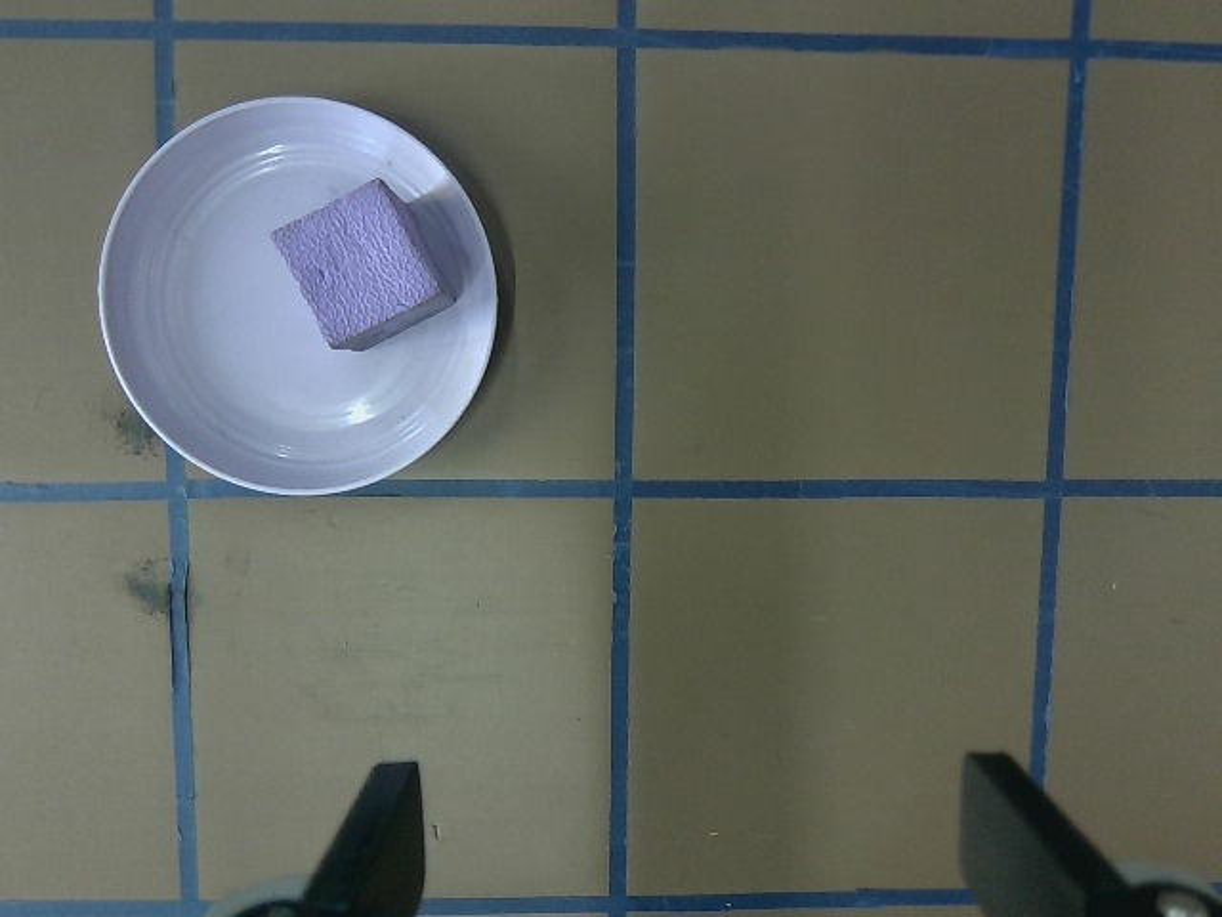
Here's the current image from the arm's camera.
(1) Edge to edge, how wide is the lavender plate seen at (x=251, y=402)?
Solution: 19.8 cm.
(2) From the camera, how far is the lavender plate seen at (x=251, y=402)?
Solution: 46.7 cm.
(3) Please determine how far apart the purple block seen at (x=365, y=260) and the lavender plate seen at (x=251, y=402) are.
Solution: 11.7 cm.
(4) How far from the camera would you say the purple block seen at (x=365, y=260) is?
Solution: 40.6 cm.
